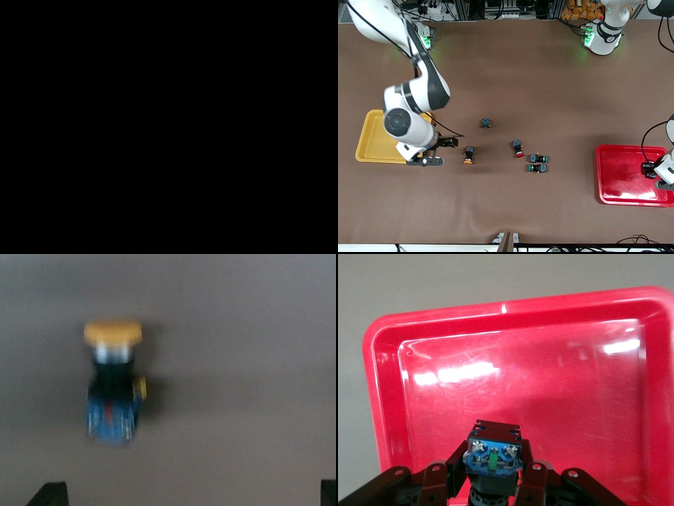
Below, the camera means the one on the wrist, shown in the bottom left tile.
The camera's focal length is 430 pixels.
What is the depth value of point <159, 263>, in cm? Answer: 29.3 cm
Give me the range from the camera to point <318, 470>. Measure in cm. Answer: 32.1 cm
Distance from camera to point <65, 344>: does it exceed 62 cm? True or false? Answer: false
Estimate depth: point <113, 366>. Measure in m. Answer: 0.291 m
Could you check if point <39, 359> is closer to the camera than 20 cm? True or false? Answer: false
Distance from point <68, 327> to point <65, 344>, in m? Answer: 0.013 m
